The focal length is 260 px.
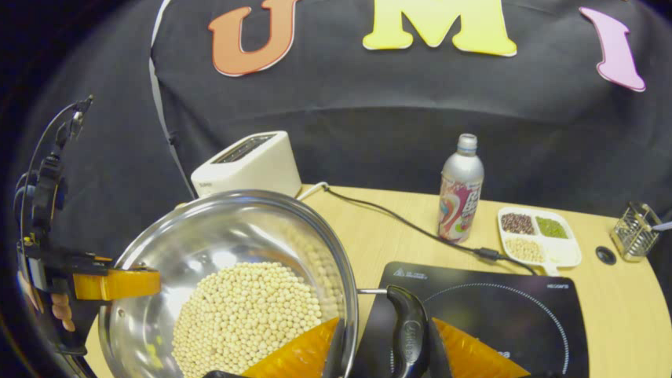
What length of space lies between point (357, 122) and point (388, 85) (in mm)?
135

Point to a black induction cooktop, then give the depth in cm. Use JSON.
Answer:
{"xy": [505, 314], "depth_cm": 20.3}

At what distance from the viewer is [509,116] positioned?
0.476 m

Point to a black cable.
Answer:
[410, 228]

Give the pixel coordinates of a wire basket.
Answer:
[635, 221]

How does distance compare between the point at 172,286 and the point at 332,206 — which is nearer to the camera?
the point at 172,286

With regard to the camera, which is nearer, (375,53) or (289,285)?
(289,285)

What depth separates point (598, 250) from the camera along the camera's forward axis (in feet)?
0.893

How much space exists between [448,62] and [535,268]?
51.9 cm

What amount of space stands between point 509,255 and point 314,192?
0.463 m

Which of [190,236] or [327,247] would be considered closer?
[327,247]

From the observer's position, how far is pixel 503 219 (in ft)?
1.344

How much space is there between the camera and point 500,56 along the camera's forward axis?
41.4 centimetres

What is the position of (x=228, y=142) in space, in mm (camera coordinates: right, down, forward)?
(-366, -186, 794)

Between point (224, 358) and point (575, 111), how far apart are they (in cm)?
79.4

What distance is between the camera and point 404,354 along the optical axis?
0.095m

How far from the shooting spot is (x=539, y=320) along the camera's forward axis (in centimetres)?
18.0

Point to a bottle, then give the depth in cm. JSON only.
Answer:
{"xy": [461, 188], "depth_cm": 34.2}

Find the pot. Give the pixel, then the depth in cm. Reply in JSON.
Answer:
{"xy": [206, 250], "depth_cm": 23.0}

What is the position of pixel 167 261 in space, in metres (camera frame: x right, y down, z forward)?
(-0.186, 0.075, 0.217)

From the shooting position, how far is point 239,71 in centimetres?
64.1

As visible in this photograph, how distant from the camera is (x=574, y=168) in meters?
0.439
